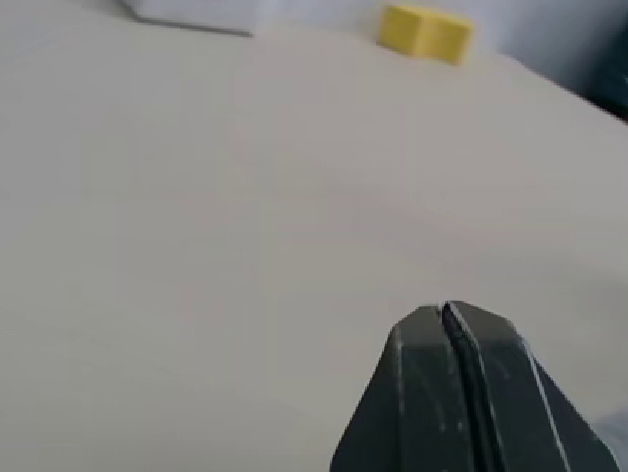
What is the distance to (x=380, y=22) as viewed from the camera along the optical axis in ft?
2.536

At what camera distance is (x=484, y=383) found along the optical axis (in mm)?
66

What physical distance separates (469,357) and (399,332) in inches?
0.44

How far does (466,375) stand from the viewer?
0.069 metres

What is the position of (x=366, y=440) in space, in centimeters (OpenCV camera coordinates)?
(0.6, 2.2, 6.5)

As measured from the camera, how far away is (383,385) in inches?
2.79

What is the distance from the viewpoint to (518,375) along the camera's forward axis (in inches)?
2.66

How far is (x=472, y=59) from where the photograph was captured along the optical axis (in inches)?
33.47

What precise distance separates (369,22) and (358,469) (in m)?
0.800

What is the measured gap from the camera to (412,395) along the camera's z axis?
65mm

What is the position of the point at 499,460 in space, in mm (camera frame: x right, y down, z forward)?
(19, 23, 58)

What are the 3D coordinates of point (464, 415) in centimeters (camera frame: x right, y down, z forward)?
(1.6, 2.0, 6.3)

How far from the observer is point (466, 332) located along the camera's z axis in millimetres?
75

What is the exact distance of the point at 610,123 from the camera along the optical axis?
2.500ft
